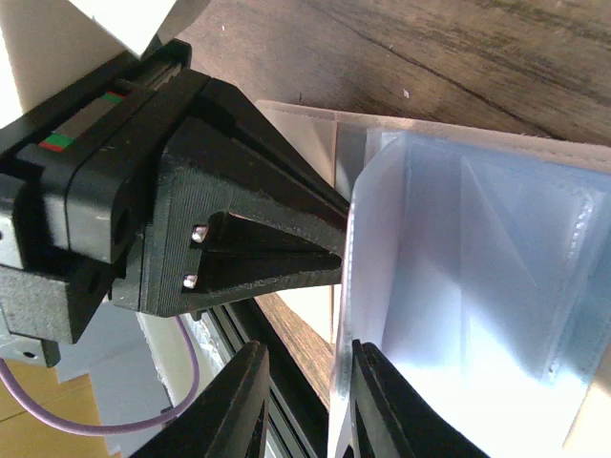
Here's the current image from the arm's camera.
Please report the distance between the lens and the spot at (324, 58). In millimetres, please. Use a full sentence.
Measured from the camera, the spot at (324, 58) is 143 millimetres away.
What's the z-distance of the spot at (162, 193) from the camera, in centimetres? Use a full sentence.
In this image, the depth of the spot at (162, 193) is roughly 9.1 centimetres.
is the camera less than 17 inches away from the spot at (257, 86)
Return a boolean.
true
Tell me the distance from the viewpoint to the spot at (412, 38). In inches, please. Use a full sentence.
The camera sees the spot at (412, 38) at a depth of 4.3 inches.
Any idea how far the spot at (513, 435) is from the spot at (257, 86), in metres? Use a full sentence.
The direct distance between the spot at (513, 435) and the spot at (257, 86) works out to 0.177 metres.
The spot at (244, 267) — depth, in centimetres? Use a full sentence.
In camera coordinates, the spot at (244, 267) has a depth of 12.9 centimetres.
